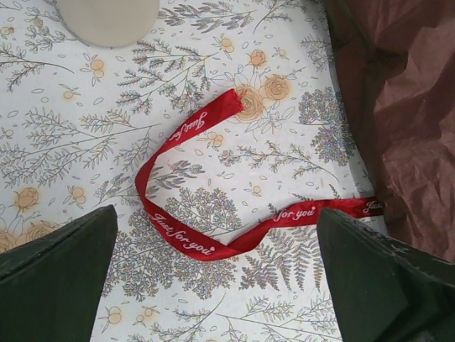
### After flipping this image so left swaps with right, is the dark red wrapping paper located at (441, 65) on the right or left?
Left.

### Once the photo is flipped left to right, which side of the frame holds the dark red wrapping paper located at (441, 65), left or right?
Left.

